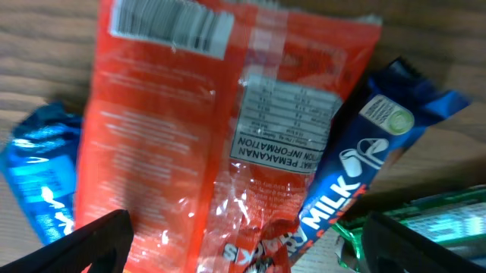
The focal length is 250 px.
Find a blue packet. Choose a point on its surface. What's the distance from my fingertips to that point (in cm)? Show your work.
Where the fingertips would meet: pixel (242, 223), depth ≈ 9.5 cm
Blue packet: pixel (38, 178), depth ≈ 10.4 cm
Forward = object depth - fingertip depth = 10.4 - 9.5 = 0.9 cm
Right of the fingertips ≈ -8.7 cm
Down from the fingertips ≈ -1.6 cm
Straight-line distance = sqrt(forward^2 + right^2 + down^2) = sqrt(0.9^2 + (-8.7)^2 + (-1.6)^2) = 8.9 cm
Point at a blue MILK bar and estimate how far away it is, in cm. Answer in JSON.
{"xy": [364, 163], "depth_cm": 10.5}
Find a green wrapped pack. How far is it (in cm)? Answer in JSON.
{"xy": [433, 220], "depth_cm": 11.1}
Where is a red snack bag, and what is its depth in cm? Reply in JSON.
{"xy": [197, 136], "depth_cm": 8.9}
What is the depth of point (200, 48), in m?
0.09
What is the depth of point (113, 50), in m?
0.09
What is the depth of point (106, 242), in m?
0.08
